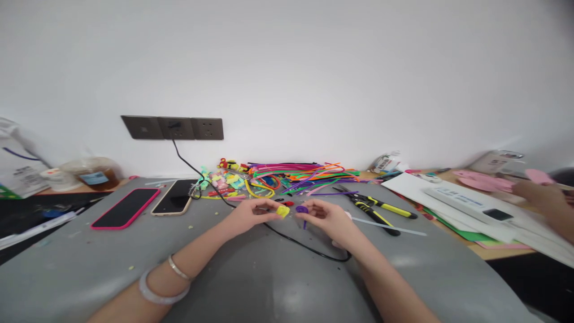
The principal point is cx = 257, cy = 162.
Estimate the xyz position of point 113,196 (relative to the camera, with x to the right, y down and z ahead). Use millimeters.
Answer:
(-420, 133, 409)

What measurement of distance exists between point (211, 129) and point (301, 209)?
0.36 metres

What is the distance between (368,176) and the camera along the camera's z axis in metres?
0.61

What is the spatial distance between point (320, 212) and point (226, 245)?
0.706 ft

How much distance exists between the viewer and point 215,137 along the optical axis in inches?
16.92

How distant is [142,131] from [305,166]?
20.64 inches

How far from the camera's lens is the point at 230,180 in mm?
443

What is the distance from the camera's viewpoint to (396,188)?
482 millimetres

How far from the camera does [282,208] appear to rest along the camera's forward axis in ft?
0.87

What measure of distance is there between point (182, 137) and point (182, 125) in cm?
4.9

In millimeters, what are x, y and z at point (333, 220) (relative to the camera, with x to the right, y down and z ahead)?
(136, 136, 247)

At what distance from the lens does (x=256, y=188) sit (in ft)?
1.48

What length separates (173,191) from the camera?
2.084 ft

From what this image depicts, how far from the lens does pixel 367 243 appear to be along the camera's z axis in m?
0.22

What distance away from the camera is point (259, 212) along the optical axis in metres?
0.33

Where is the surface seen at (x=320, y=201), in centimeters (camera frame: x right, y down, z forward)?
(12.9, 10.5, 28.2)

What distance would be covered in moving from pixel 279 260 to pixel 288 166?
0.32m
